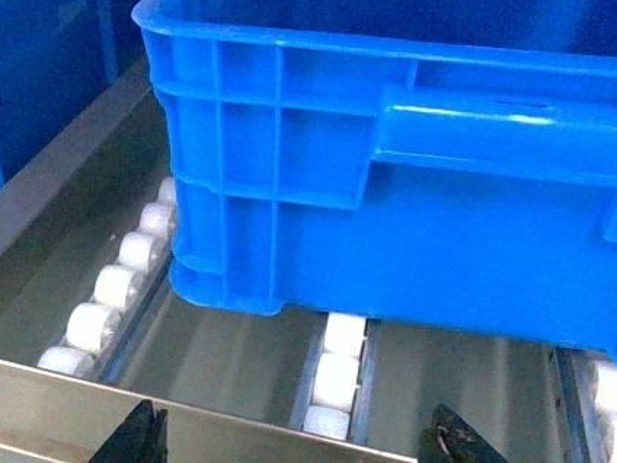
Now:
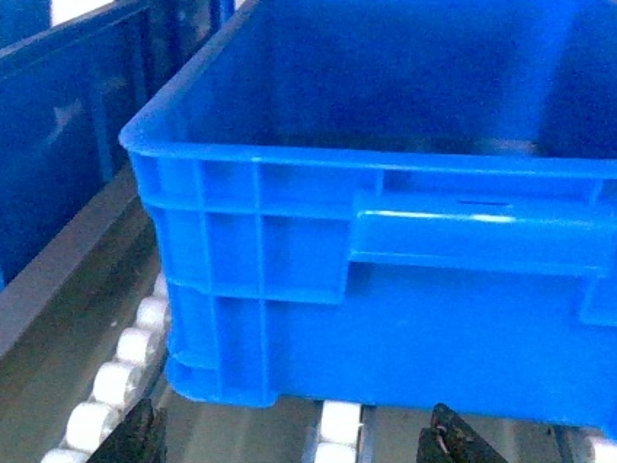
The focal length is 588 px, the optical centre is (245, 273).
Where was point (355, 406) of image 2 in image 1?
[361, 319]
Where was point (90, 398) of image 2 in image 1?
[91, 299]
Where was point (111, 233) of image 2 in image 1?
[114, 136]
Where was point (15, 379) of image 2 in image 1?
[14, 277]
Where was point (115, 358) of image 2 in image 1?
[117, 262]
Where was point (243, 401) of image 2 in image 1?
[248, 308]
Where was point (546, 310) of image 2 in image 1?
[570, 226]
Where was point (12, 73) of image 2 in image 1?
out of view
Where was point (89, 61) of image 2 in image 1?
out of view
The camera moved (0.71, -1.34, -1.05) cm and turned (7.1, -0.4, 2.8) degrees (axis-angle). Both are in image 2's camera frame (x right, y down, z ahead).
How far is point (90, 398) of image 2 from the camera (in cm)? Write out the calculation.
In image 1: (91, 299)
Lens distortion: small
Without the rotation = (91, 299) rotated by (-7.1, 0.4, -2.8) degrees = (97, 380)
Shift in y = 380 - 398 = -18 px
Pixels from centre = 380 - 273 = 107 px
Depth = (focal length * move down - pixels from centre * move ahead) / shift = (588 * (-1.34) - 107 * (-1.05)) / (-18) = (-787.92 - (-112.35)) / (-18) = -675.57 / (-18) = 37.5 cm
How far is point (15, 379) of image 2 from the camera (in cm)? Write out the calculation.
In image 1: (14, 277)
Lens distortion: small
Without the rotation = (14, 277) rotated by (-7.1, 0.4, -2.8) degrees = (19, 361)
Shift in y = 361 - 379 = -18 px
Pixels from centre = 361 - 273 = 88 px
Depth = (focal length * move down - pixels from centre * move ahead) / shift = (588 * (-1.34) - 88 * (-1.05)) / (-18) = (-787.92 - (-92.4)) / (-18) = -695.52 / (-18) = 38.6 cm
